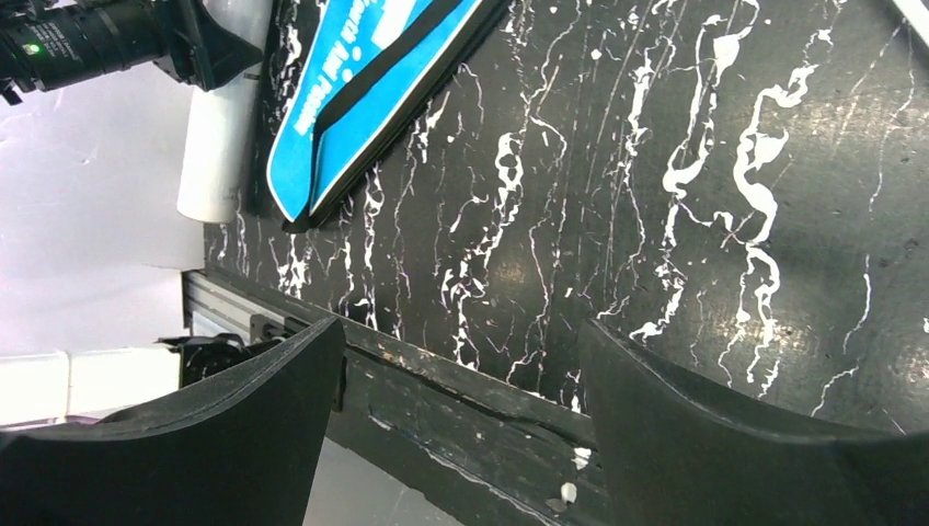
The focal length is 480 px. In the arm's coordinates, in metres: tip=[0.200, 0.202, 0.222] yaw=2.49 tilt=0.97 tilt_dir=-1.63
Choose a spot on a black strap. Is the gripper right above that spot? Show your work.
Black strap: at (398, 48)
Going straight down, the gripper lands at: (665, 272)
Error right in the picture ≈ -0.224 m
Error up in the picture ≈ 0.182 m
Picture right, in the arm's axes = (cos(yaw), sin(yaw)) = (cos(2.49), sin(2.49)) = (-0.795, 0.606)
Picture up, in the arm's axes = (-sin(yaw), cos(yaw)) = (-0.606, -0.795)
Move = error right × picture right + error up × picture up = -0.224 × (-0.795, 0.606) + 0.182 × (-0.606, -0.795) = (0.068, -0.280) m
Target = tip + move = (0.200, 0.202) + (0.068, -0.280) = (0.268, -0.078) m
Length of the move = √(0.068² + (-0.280)²) = 0.288 m
Lined up (within 0.02 m)? 0.288 ≥ 0.02, so no
